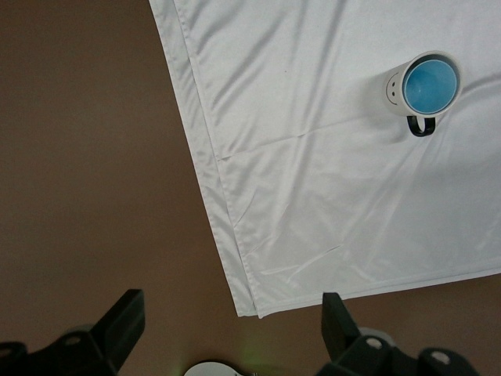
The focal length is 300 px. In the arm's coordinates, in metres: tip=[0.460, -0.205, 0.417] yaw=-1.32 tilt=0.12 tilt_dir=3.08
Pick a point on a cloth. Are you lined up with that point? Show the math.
Cloth: at (326, 199)
Going straight down, the gripper lands at: (255, 180)
Gap right in the picture ≈ 0.135 m
Gap up in the picture ≈ -0.039 m
Picture right, in the arm's axes = (cos(yaw), sin(yaw)) = (cos(-1.32), sin(-1.32)) = (0.248, -0.969)
Picture up, in the arm's axes = (-sin(yaw), cos(yaw)) = (0.969, 0.248)
Move = gap right · picture right + gap up · picture up = 0.135 · (0.248, -0.969) + (-0.039) · (0.969, 0.248) = (-0.004, -0.140) m
New position = tip + move = (0.460, -0.205) + (-0.004, -0.140) = (0.456, -0.345) m
Distance to move = √((-0.004)² + (-0.140)²) = 0.140 m
Lined up (within 0.02 m)? 0.140 ≥ 0.02, so no
